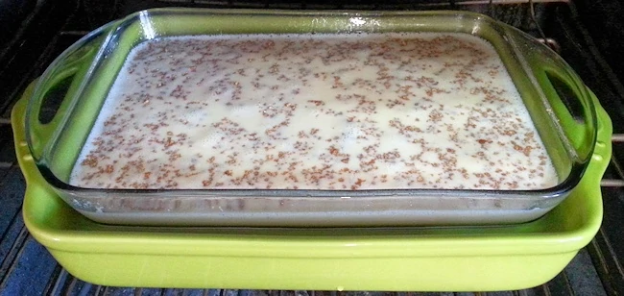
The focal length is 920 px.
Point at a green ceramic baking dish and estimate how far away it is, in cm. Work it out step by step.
Location: (314, 244)
Edges: (26, 225), (583, 244)
Size in pixels = √((583 - 26)² + (244 - 225)²) = 557 px
Physical size ≈ 34.2 cm
Depth = focal length × physical size / size in pixels = 920 × 34.2 / 557 = 56.5 cm
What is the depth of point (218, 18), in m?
0.757
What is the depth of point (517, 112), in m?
0.677
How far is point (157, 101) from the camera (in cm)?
69.1
